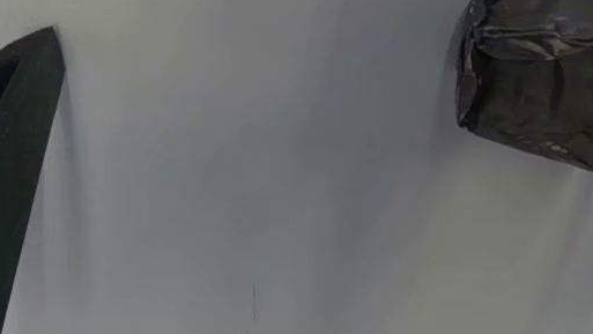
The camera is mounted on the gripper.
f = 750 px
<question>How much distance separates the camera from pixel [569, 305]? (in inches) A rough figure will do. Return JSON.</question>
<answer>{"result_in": 6}</answer>
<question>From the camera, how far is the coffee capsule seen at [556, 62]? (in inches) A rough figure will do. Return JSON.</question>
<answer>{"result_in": 4}</answer>
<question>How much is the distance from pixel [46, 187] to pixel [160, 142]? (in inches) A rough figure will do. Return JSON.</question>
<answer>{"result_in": 1}</answer>
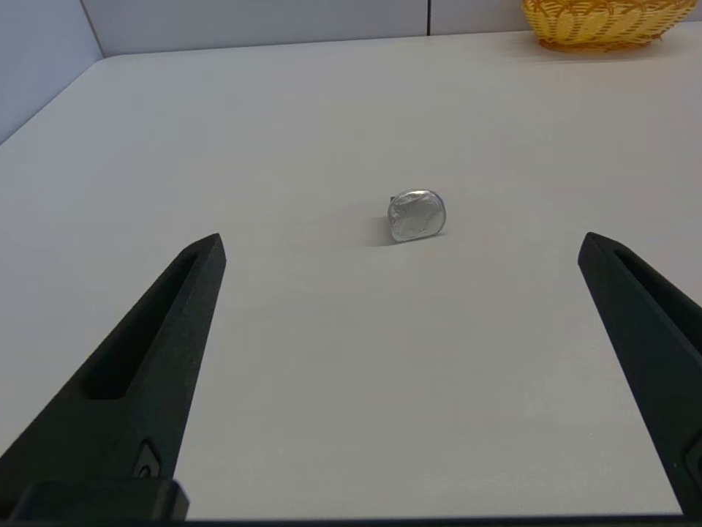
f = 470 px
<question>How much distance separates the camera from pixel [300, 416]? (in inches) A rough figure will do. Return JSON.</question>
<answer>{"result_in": 8}</answer>
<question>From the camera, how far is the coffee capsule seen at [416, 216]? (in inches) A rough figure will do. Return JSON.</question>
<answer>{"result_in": 11}</answer>
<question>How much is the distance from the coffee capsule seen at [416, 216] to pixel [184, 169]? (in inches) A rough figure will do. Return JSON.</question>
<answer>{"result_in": 8}</answer>
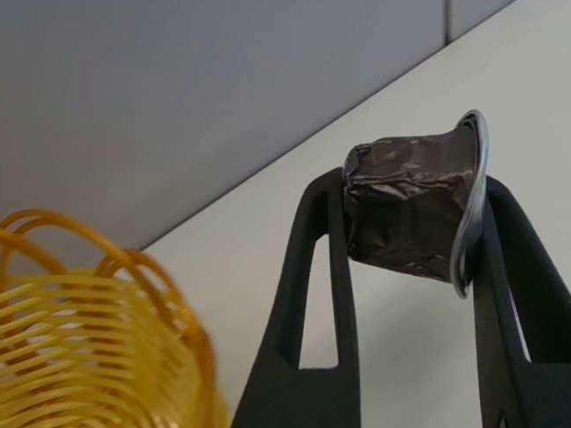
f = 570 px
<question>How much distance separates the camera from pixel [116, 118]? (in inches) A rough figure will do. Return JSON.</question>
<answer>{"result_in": 7}</answer>
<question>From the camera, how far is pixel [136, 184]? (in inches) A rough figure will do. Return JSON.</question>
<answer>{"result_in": 8}</answer>
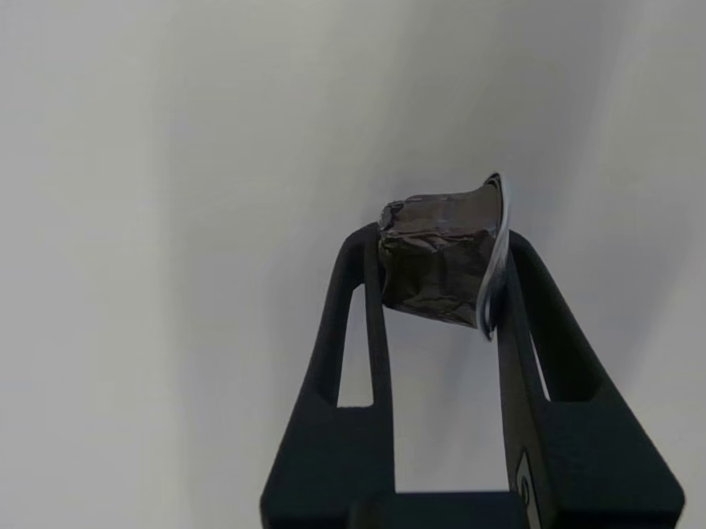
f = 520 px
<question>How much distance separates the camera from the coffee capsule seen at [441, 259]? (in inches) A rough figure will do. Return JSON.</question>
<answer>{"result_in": 4}</answer>
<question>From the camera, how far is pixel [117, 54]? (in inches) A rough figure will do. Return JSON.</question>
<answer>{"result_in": 5}</answer>
